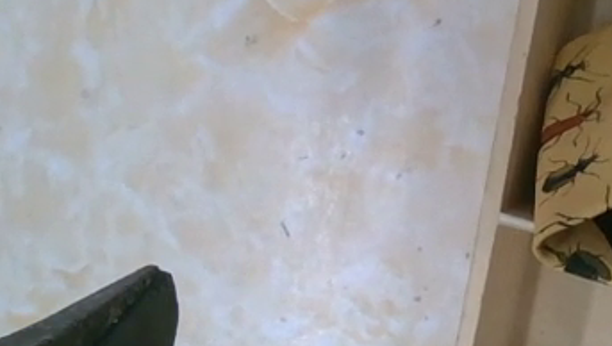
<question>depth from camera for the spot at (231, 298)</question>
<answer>358mm.</answer>
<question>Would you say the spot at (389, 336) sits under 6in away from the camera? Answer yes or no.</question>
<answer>No.</answer>
